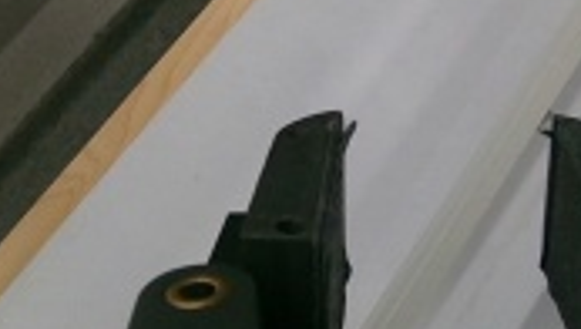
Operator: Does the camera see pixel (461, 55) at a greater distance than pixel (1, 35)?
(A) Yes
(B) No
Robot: B
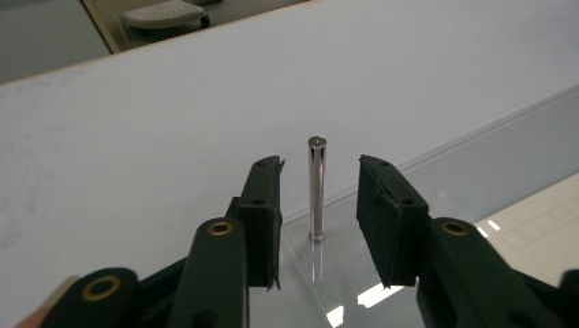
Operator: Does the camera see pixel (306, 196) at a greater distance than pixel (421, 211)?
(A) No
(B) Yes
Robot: B
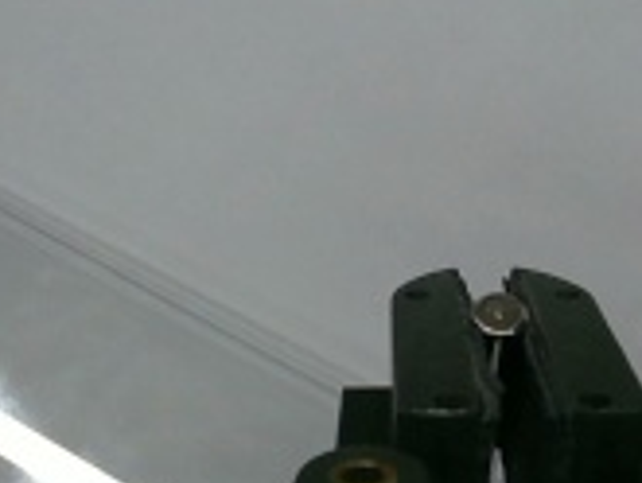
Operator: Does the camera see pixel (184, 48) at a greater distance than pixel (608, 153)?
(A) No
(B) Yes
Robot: B
